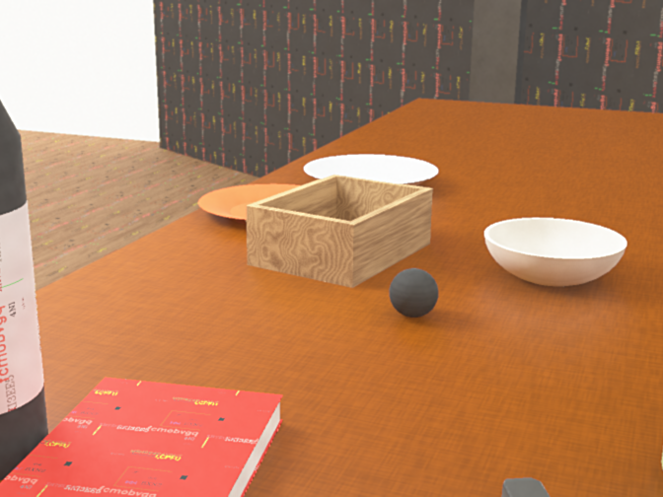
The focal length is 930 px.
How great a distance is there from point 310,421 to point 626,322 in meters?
0.30

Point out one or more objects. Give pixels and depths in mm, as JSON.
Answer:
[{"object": "bin", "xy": [336, 239], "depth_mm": 813}, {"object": "bowl", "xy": [554, 244], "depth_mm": 893}, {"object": "plate", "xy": [374, 169], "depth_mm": 1225}, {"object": "ball", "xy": [413, 293], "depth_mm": 729}]

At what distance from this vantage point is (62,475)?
0.48 metres

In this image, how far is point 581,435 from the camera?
570 mm

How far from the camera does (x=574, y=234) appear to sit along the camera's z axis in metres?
0.89

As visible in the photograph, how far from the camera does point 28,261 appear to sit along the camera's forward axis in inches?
19.94

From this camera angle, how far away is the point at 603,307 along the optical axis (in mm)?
779

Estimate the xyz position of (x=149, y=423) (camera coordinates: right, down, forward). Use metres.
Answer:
(-0.106, 0.102, 0.540)

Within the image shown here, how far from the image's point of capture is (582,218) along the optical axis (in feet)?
3.42

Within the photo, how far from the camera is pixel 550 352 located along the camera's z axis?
688 mm

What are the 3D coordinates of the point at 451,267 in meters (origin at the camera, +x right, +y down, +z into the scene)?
(0.113, 0.018, 0.873)

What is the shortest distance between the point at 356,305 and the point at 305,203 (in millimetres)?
185

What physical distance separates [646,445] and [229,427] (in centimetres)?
25.1

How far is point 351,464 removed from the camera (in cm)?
53.4

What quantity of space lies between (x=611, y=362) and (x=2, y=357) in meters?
0.42
